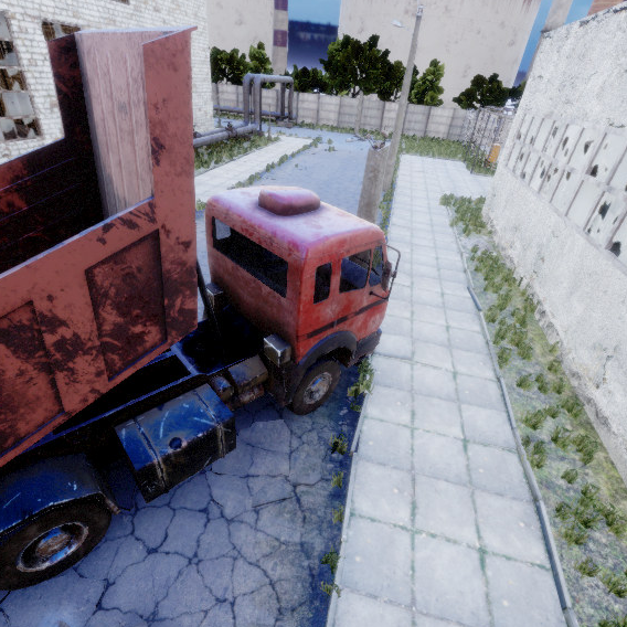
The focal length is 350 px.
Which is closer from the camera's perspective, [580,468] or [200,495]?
[200,495]

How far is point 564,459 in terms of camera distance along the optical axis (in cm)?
676

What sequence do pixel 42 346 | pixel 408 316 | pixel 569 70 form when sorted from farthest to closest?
pixel 569 70
pixel 408 316
pixel 42 346

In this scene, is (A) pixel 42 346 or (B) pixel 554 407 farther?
(B) pixel 554 407

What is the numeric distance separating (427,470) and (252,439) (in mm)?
3206

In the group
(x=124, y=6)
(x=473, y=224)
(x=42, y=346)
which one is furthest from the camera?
(x=124, y=6)

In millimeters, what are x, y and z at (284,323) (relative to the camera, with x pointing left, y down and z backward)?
(471, 167, -5641)

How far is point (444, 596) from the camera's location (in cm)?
477

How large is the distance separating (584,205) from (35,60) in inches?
1102

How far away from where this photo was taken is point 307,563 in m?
4.95

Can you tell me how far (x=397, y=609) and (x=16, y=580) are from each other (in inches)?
184

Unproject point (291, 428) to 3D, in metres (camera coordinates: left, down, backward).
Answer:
(0.42, 2.22, -6.80)

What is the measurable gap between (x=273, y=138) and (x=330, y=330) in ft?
112

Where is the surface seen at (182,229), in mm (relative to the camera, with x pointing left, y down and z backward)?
(1222, -788, -3287)

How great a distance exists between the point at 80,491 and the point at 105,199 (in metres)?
3.95

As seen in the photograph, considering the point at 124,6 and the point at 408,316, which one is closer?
the point at 408,316

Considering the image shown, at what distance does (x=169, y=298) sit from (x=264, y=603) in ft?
13.4

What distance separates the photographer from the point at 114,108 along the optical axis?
400 cm

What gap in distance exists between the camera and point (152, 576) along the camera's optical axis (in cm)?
466

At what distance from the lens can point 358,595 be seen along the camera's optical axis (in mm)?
4688

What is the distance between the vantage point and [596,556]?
5358 millimetres

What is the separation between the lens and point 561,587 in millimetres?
4868

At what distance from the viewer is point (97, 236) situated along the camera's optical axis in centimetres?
283
